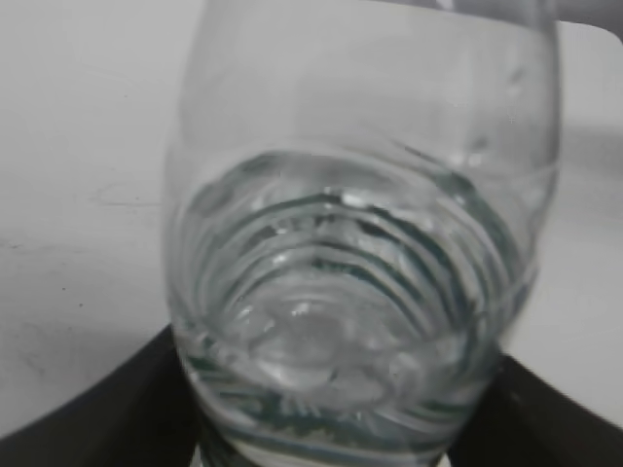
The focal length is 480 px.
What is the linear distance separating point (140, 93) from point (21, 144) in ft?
0.280

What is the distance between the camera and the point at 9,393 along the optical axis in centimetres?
16.7

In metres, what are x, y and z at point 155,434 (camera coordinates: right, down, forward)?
(-0.026, 0.036, 0.081)

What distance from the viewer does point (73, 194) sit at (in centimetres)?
25.1

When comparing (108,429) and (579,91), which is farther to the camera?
(579,91)

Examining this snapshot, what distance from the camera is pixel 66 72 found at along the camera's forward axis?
13.94 inches

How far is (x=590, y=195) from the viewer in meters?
0.270

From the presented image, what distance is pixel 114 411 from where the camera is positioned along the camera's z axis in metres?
0.072

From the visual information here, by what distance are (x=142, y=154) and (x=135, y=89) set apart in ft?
0.272

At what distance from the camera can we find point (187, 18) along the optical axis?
1.481 feet

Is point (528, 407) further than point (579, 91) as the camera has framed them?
No

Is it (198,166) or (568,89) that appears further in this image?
(568,89)

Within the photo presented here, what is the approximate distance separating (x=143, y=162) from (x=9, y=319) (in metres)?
0.113

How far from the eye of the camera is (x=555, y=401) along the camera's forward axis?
8.0 centimetres

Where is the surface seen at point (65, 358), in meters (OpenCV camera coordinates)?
(-0.091, 0.052, 0.178)

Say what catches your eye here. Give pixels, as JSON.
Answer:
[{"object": "bottle", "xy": [360, 244]}]

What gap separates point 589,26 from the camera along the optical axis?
48.5 centimetres

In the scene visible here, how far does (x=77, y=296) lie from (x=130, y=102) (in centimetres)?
16.8
